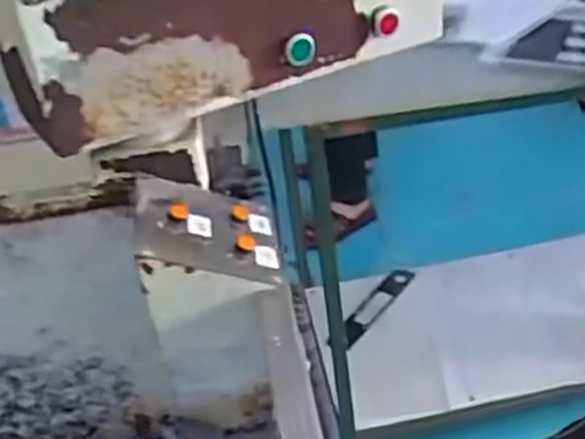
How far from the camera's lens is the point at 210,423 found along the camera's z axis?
0.951 meters

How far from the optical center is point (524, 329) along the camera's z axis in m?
1.934

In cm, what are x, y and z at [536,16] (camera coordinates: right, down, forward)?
(41.8, -34.9, 139.5)

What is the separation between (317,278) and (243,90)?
4.975ft

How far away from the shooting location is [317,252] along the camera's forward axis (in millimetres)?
2220

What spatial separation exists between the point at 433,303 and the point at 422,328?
6.4 centimetres

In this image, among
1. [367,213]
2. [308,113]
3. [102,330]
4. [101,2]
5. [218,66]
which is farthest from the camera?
[367,213]

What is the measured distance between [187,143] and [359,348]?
117.0 cm

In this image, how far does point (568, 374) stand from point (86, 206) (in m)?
1.200

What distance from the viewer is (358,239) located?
2.274 m

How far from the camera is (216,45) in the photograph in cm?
72.2

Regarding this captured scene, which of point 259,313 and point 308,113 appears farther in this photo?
point 308,113

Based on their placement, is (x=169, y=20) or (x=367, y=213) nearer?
(x=169, y=20)

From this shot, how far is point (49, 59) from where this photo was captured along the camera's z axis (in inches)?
26.07

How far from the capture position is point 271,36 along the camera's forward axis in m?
0.756

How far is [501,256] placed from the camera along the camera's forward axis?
6.519ft

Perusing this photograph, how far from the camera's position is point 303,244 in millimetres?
2212

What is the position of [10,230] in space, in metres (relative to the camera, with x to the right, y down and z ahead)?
(-0.251, 0.010, 0.773)

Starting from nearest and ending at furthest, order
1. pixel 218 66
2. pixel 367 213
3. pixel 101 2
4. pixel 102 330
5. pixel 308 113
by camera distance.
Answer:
pixel 101 2
pixel 218 66
pixel 102 330
pixel 308 113
pixel 367 213

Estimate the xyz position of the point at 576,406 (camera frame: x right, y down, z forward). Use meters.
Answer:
(0.559, 0.369, 1.603)

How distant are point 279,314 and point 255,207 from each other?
4.82 inches

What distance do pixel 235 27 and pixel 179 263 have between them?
21.1 cm

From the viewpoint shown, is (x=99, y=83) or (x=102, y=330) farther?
(x=102, y=330)
